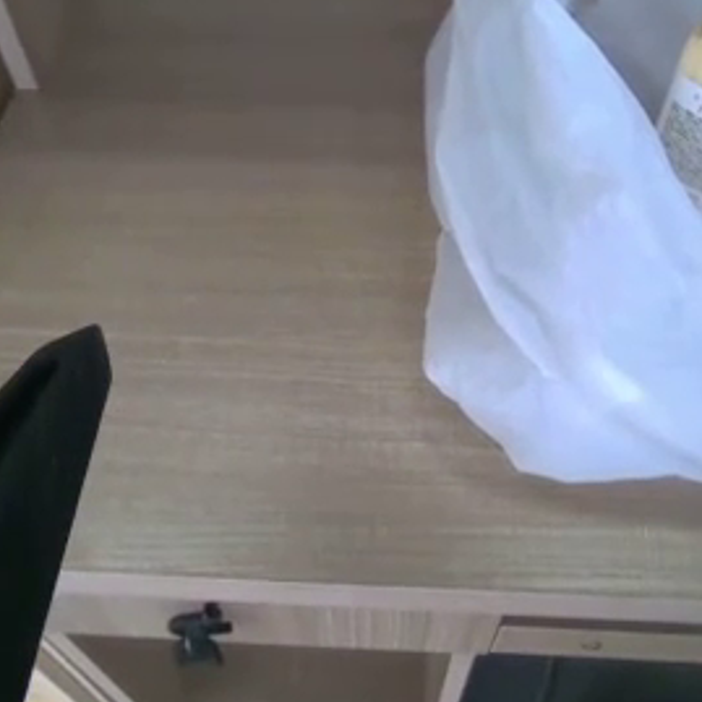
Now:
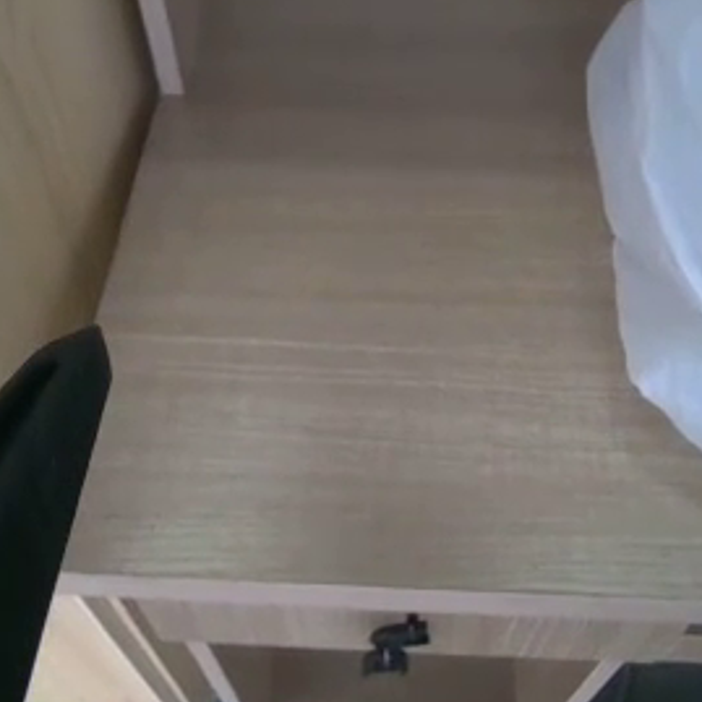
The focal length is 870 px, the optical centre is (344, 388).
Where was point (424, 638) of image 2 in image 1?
[224, 626]
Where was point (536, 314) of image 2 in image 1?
[354, 305]
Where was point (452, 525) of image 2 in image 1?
[239, 513]
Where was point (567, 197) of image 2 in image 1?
[403, 189]
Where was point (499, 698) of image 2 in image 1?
[408, 692]
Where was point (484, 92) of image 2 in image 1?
[336, 86]
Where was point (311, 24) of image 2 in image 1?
[175, 19]
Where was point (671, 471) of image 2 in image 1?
[466, 460]
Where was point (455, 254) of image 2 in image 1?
[282, 246]
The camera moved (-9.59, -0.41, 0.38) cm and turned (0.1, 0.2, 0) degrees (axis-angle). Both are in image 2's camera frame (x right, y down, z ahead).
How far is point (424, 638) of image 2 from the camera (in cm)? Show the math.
In image 1: (224, 626)
Lens distortion: small
With the camera's turn undone = (224, 626) rotated by (-0.1, -0.2, 0) degrees = (221, 628)
Parallax in x = 221 - 424 = -203 px
Pixels from centre = 221 - 344 = -123 px
Depth = (focal length * move right - pixels from centre * move ahead) / parallax = (870 * (-9.59) - (-123) * 0.38) / (-203) = (-8343.3 - (-46.74)) / (-203) = -8296.56 / (-203) = 40.9 cm
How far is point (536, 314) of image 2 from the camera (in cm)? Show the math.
In image 1: (354, 305)
Lens distortion: small
With the camera's turn undone = (354, 305) rotated by (-0.1, -0.2, 0) degrees = (351, 307)
Parallax in x = 351 - 536 = -185 px
Pixels from centre = 351 - 344 = 7 px
Depth = (focal length * move right - pixels from centre * move ahead) / parallax = (870 * (-9.59) - 7 * 0.38) / (-185) = (-8343.3 - 2.66) / (-185) = -8345.96 / (-185) = 45.1 cm
